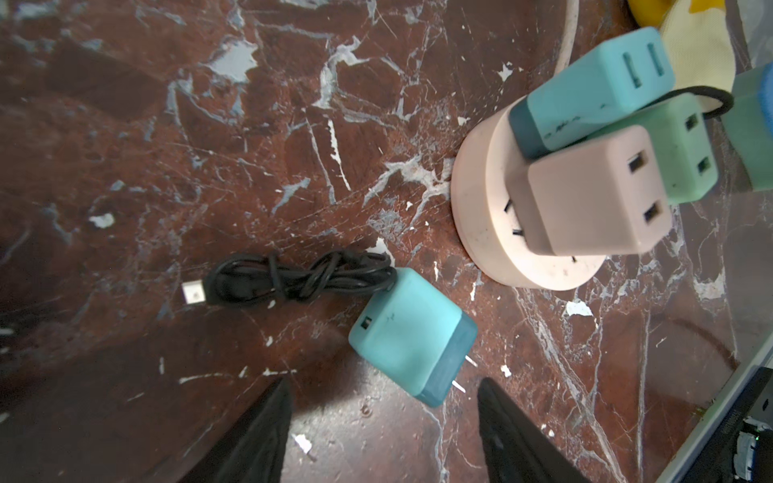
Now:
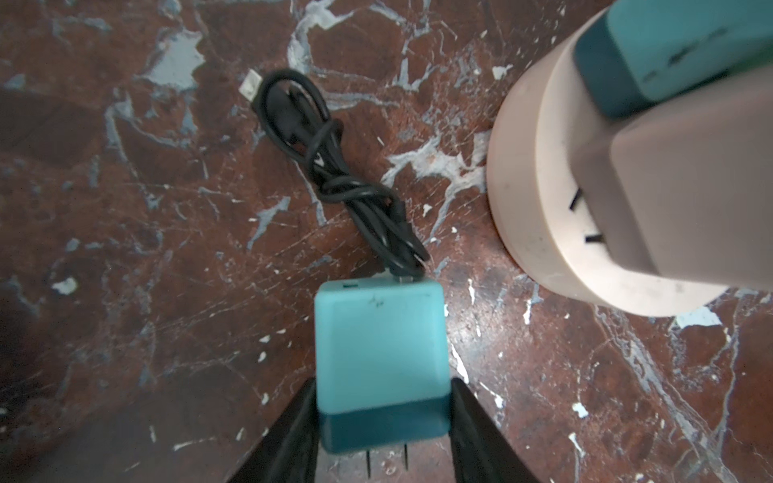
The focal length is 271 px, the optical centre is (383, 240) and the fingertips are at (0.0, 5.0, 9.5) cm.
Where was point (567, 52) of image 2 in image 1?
[504, 116]
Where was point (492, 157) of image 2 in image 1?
[455, 176]
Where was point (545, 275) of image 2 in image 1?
[486, 263]
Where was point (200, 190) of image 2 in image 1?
[239, 160]
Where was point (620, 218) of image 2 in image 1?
[533, 219]
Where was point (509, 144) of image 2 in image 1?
[467, 168]
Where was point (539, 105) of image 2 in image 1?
[488, 145]
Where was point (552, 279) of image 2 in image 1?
[490, 266]
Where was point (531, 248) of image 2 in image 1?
[479, 238]
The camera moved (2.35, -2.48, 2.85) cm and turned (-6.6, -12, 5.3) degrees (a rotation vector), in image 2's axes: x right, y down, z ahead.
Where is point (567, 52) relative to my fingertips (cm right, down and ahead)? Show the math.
In image 1: (504, 116)
Lens distortion: small, but non-square pixels can throw off triangulation
Depth ~ 8.3 cm
Right of the camera ~ 5.6 cm
Down from the camera ~ -5.4 cm
Offset = (right, down, depth) - fingertips = (5.6, -5.4, 8.3) - (0.0, 5.0, 9.5) = (5.6, -10.4, -1.2) cm
Would the fingertips close on that exact spot? no
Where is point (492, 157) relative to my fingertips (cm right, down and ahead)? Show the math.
In image 1: (455, 176)
Lens distortion: small
With the camera's turn undone = (455, 176) rotated by (6.6, 12, -5.3) degrees = (516, 125)
Disparity in y = 125 - 157 = -32 px
Pixels from centre = 125 - 240 = -115 px
Depth = (focal length * move down - pixels from centre * move ahead) / disparity = (271 * (-2.48) - (-115) * 2.85) / (-32) = (-672.08 - (-327.75)) / (-32) = -344.33 / (-32) = 10.8 cm
Right of the camera ~ 4.3 cm
Down from the camera ~ -3.1 cm
Offset = (right, down, depth) - fingertips = (4.3, -3.1, 10.8) - (0.0, 5.0, 9.5) = (4.3, -8.1, 1.3) cm
Would the fingertips close on that exact spot? no
